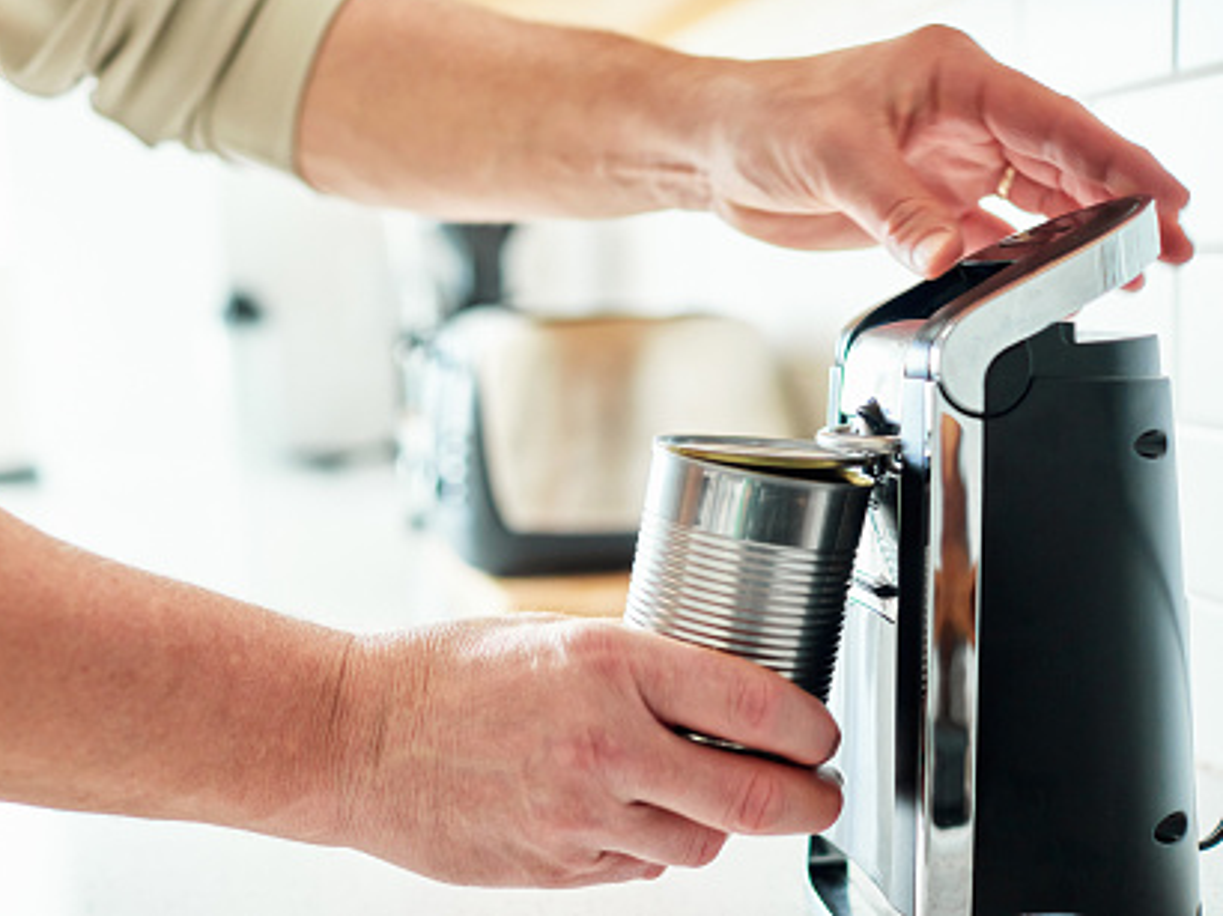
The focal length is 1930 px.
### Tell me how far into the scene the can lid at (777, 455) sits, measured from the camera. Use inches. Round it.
Somewhere near 25 in.

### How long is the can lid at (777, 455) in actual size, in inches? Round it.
close to 3 in

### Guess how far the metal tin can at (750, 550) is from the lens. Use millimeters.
The depth is 613 mm.

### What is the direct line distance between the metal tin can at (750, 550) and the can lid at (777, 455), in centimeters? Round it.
Roughly 4 cm.

